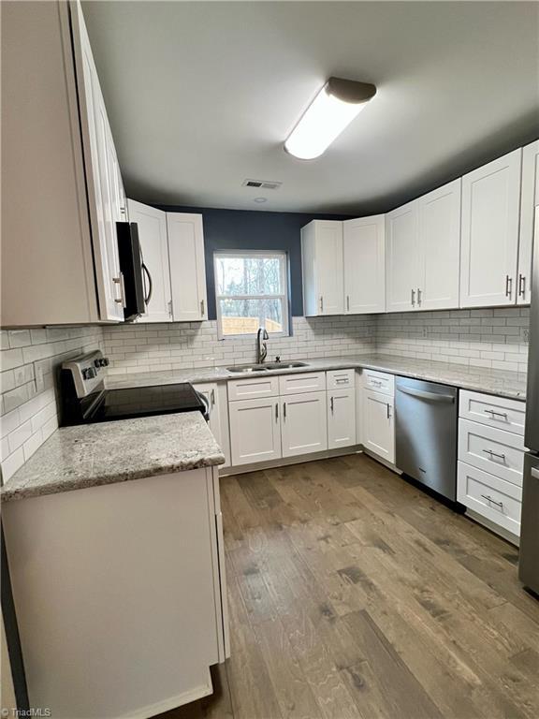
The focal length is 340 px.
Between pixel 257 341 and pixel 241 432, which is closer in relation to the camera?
pixel 241 432

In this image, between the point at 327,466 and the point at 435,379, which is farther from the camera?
the point at 327,466

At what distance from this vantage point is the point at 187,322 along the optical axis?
10.9 feet

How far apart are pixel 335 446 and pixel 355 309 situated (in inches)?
55.1

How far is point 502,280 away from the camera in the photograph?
85.0 inches

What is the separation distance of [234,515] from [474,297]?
90.8 inches

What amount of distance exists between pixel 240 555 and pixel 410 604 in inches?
36.6

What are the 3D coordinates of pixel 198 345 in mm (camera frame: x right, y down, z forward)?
(-715, -137, 3406)

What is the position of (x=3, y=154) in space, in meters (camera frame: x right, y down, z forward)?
(-0.74, -0.57, 0.94)

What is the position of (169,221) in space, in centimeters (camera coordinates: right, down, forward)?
(-87, -121, 295)

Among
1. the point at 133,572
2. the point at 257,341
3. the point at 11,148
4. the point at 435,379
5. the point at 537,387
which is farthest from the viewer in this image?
the point at 257,341

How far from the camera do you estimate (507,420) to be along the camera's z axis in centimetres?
193

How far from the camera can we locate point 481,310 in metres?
2.70

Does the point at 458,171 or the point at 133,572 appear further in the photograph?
the point at 458,171

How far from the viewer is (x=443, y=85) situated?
1.65 m

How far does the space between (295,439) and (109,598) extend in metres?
2.18

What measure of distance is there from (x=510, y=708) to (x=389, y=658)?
0.40m

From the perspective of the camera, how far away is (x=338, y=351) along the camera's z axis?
3.87 m

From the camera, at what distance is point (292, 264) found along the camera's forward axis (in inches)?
144

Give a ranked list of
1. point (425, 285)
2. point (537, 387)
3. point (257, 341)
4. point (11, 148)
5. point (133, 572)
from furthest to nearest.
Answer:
point (257, 341) > point (425, 285) > point (537, 387) > point (133, 572) > point (11, 148)

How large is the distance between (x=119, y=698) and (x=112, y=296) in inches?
54.8

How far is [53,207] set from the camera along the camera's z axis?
991 mm

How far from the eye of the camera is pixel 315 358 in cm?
378
